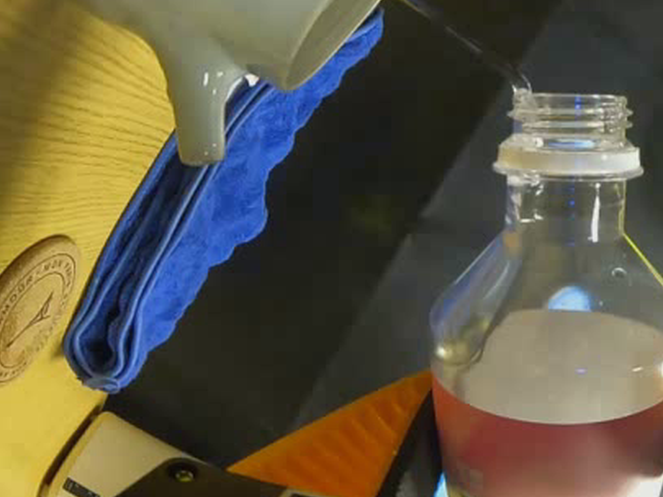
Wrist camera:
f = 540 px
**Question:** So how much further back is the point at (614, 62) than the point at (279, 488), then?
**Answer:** About 37.7cm.

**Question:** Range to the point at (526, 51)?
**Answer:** 48.2cm or so.

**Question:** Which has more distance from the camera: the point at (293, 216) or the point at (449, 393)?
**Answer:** The point at (293, 216) sits farther back.

